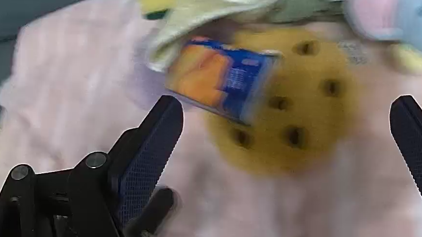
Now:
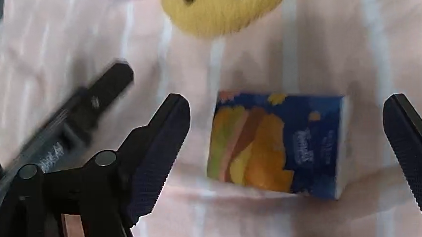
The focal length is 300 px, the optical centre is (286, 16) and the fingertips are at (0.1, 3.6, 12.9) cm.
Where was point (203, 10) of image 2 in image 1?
[257, 153]
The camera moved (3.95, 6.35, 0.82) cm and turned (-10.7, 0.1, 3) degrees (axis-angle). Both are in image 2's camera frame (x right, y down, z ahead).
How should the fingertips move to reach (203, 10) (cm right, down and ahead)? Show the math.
Same point in image 1: (257, 153)
Lens distortion: too large to triangulate
Estimated depth: about 19.6 cm
Right of the camera: about -5.6 cm
Down from the camera: about -0.4 cm
Offset = (right, down, depth) - fingertips = (-5.6, -0.4, 19.6) - (0.1, 3.6, 12.9) = (-5.7, -4.0, 6.7) cm
Between the fingers? no
